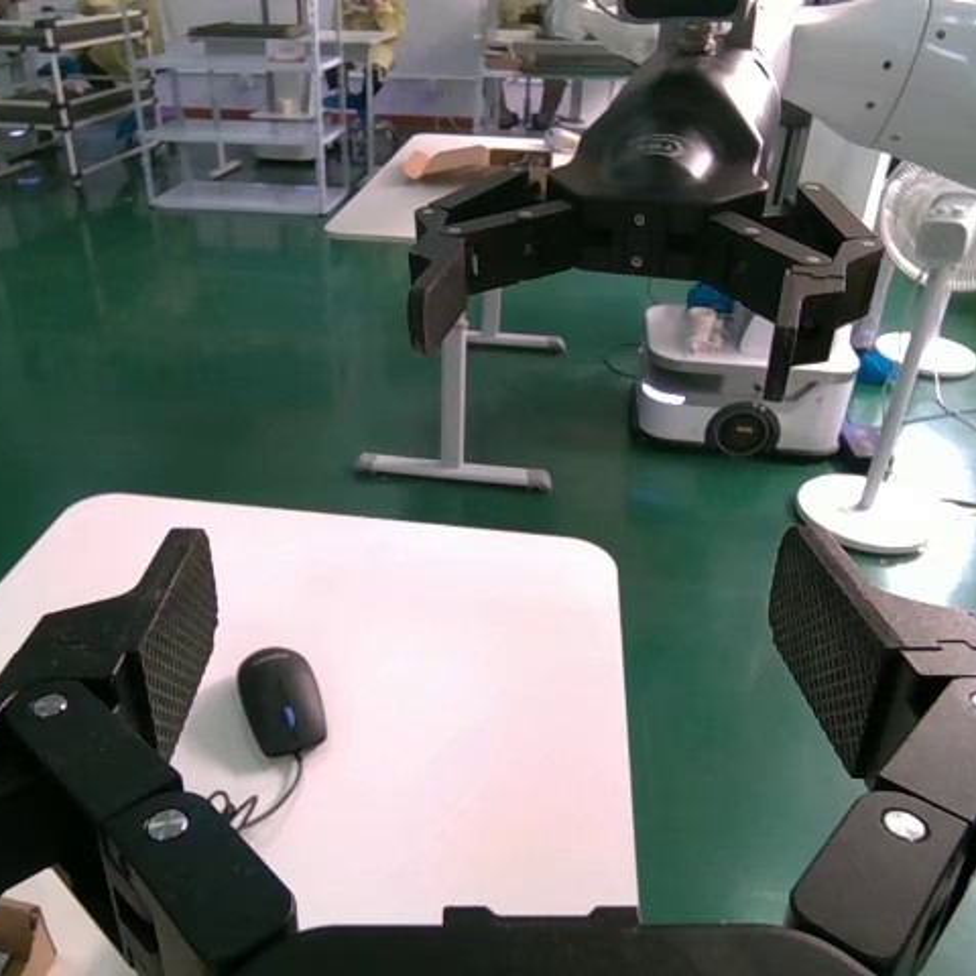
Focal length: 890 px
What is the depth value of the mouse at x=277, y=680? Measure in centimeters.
64.5 cm
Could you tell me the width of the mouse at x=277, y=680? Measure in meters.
0.054 m
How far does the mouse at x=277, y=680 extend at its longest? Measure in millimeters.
80 mm
